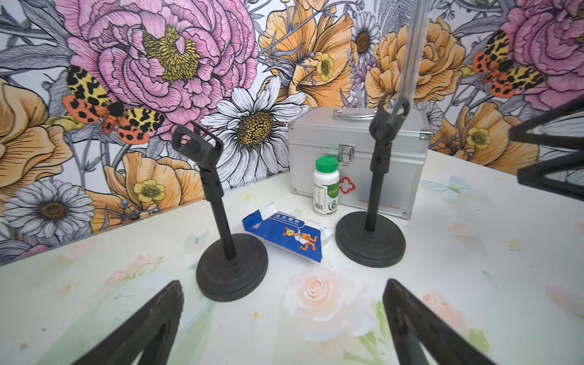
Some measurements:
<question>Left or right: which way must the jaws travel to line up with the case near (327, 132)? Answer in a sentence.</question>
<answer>For the case, it's right.</answer>
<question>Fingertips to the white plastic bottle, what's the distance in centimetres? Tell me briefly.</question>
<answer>32.0 cm, roughly.</answer>
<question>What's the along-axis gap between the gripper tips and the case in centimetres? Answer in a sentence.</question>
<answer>I'd say 33.1 cm.</answer>
